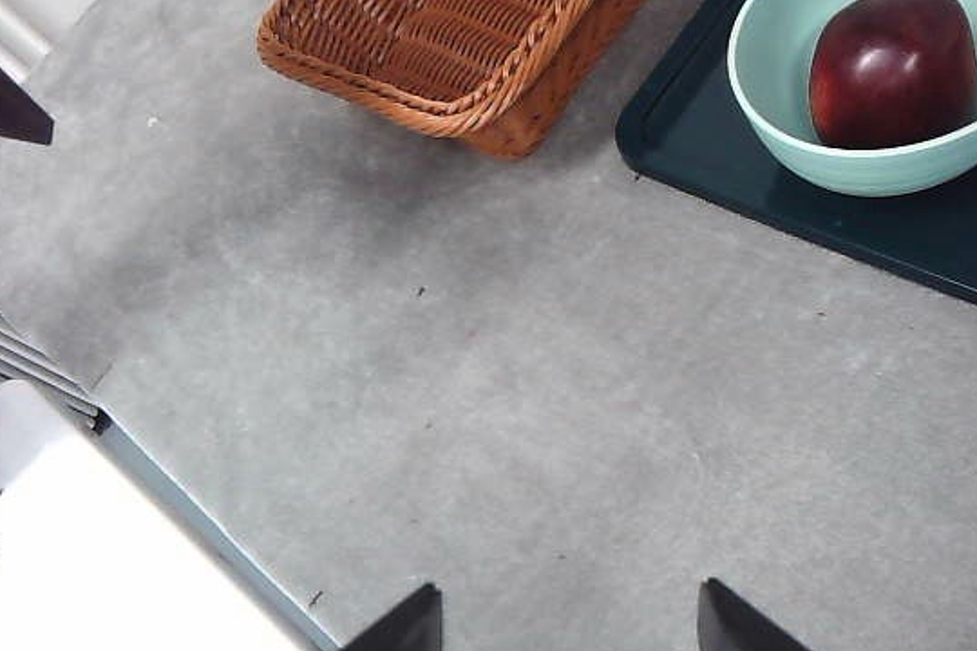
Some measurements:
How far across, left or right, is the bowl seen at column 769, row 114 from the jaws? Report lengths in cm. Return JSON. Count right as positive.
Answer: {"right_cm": 8.2}
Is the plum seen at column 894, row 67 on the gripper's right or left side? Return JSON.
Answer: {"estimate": "right"}
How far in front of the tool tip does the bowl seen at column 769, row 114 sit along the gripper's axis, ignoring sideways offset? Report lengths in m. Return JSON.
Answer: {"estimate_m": 0.248}
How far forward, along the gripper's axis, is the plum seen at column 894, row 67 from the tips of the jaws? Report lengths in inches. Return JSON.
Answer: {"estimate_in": 8.4}
